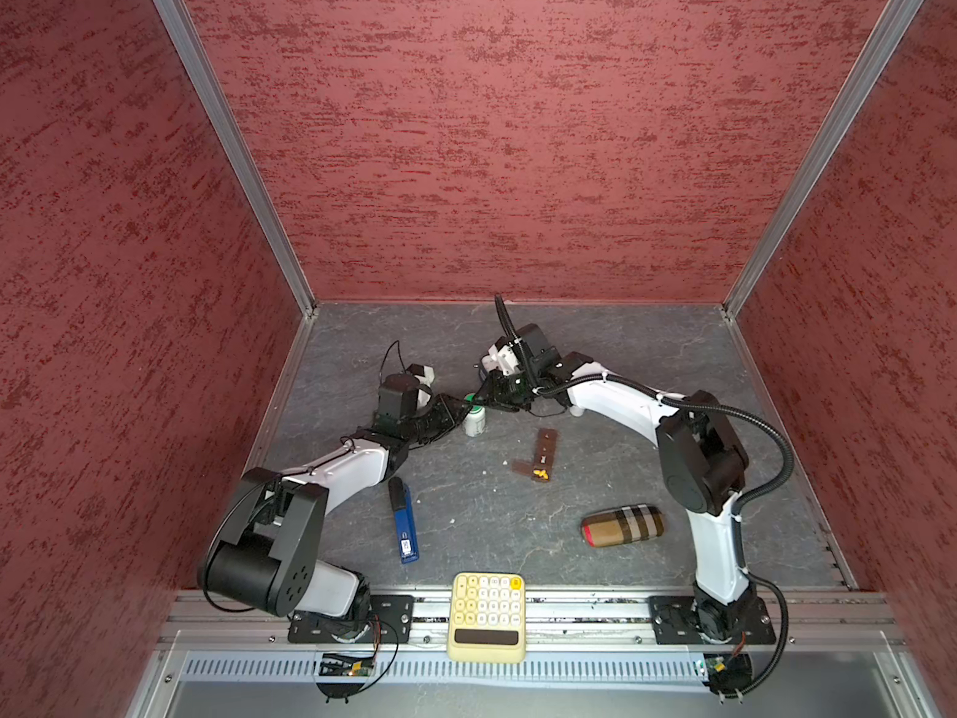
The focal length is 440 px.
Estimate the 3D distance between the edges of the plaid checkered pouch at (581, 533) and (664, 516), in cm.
16.3
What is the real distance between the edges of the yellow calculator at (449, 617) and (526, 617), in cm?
12.9
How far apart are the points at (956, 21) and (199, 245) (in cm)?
128.7
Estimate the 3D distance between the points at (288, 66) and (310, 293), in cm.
59.2
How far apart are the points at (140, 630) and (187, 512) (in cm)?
18.2
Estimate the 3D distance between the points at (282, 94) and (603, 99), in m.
0.612
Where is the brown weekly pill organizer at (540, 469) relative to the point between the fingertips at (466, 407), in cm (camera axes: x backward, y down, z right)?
-1.4, 13.1, 15.3
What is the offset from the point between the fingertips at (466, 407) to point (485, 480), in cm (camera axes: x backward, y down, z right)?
-1.1, 15.3, 3.9
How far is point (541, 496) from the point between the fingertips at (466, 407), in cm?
23.6
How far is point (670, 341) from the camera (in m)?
1.161
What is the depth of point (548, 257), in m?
1.143
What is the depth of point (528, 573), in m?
0.811
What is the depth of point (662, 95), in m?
0.837
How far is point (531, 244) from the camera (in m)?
1.108
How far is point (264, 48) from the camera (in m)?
0.791
